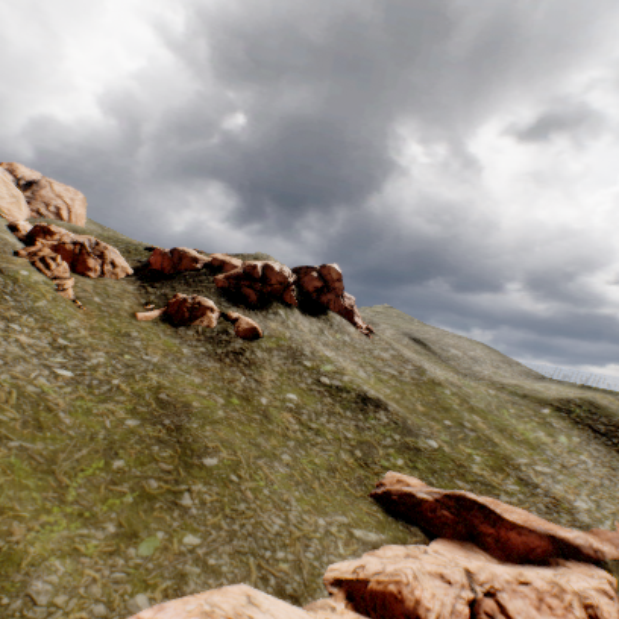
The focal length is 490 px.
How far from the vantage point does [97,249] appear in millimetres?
63029

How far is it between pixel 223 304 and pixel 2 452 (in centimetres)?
3443

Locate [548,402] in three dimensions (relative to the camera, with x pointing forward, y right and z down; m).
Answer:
(68.87, 33.55, 13.00)

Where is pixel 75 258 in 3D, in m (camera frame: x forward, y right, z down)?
(60.26, -29.20, -6.40)

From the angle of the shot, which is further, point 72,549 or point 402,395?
point 402,395

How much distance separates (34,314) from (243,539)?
29884mm

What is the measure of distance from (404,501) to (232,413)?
15883mm

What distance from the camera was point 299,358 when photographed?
55.9 m

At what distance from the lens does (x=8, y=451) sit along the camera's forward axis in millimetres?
30267

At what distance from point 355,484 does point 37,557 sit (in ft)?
76.0

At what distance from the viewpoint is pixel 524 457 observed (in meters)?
51.4

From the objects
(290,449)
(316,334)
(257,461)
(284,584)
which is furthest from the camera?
(316,334)

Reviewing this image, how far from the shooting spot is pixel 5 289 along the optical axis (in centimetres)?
4631

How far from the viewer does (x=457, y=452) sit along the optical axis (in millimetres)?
48527

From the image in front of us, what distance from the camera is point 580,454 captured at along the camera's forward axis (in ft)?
185

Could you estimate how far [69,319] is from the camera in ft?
158

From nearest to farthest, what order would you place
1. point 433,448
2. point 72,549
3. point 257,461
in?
1. point 72,549
2. point 257,461
3. point 433,448

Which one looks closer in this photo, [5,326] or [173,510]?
[173,510]

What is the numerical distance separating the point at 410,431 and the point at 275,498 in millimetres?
19563

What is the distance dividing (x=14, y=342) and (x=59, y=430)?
37.4 ft

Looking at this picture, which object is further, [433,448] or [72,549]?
[433,448]

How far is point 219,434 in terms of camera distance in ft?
128

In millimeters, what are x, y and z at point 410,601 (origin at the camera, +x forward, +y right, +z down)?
(26734, 5390, 15533)
